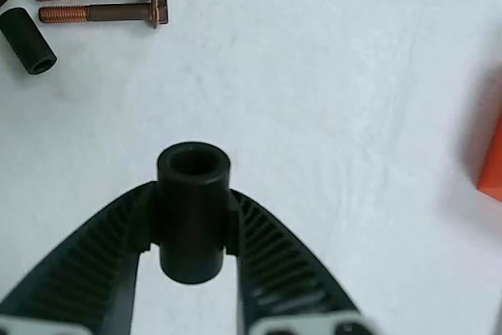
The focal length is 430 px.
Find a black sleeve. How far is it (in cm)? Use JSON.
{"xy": [194, 185], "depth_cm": 11.9}
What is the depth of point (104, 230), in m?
0.11
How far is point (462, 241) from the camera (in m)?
0.27
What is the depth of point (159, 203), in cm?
13.0
